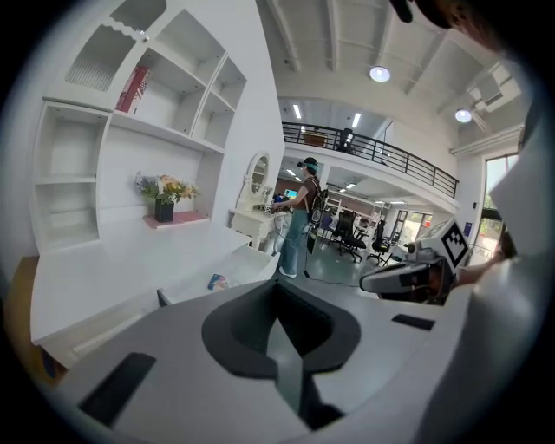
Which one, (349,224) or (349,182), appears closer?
(349,224)

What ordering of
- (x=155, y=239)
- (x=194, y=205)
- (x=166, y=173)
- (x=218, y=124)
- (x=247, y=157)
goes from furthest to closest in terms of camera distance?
(x=247, y=157)
(x=194, y=205)
(x=218, y=124)
(x=166, y=173)
(x=155, y=239)

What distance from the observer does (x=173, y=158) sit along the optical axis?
2.289ft

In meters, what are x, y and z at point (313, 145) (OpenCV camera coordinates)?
(1.335, -2.572, 4.115)

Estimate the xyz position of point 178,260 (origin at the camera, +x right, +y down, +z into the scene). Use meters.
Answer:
(-0.373, 0.161, 0.423)

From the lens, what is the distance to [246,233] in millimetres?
1474

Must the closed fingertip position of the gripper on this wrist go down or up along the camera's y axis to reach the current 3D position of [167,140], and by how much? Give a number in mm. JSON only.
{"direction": "up", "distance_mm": 549}

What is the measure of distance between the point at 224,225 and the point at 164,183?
1007 millimetres

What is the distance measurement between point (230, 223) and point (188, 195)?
95.2 centimetres

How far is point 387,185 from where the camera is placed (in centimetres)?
355.6

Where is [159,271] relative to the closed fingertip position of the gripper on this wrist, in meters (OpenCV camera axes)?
(-0.390, 0.123, 0.223)

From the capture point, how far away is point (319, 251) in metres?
2.933

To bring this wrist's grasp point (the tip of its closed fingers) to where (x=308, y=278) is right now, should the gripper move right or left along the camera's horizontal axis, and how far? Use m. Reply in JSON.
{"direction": "right", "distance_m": 0.496}

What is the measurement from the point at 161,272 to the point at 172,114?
2.948ft

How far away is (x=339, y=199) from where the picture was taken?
15.908 ft

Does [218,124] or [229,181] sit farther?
[229,181]

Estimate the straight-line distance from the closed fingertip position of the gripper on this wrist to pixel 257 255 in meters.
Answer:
0.720

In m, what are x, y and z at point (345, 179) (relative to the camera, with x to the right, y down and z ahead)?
(2.736, -1.549, 4.614)

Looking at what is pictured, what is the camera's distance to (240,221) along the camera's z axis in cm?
148.4

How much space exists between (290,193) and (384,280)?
5409 millimetres

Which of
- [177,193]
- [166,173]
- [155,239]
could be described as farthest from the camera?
[166,173]

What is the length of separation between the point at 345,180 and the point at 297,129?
2671 mm

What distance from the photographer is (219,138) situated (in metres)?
0.815

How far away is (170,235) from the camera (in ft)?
1.853

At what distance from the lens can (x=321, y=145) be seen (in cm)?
403.6

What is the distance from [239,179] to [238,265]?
1.111 m
